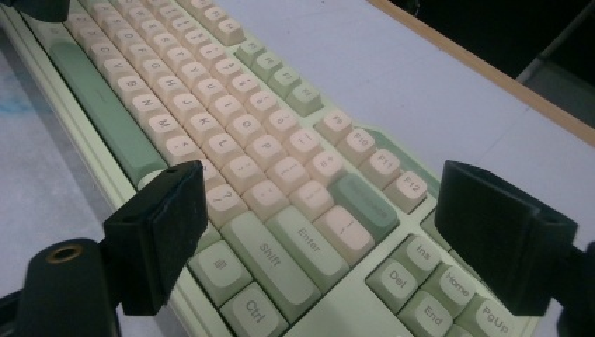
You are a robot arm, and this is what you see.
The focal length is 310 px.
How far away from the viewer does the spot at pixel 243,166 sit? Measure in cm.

15.7 cm.

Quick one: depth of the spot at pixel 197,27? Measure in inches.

9.1 in.

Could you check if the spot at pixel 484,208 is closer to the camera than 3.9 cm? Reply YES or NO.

NO.

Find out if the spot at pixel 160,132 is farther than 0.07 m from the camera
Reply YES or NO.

YES.

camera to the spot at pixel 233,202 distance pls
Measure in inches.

5.6 in.

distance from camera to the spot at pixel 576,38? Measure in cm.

119.1 cm.

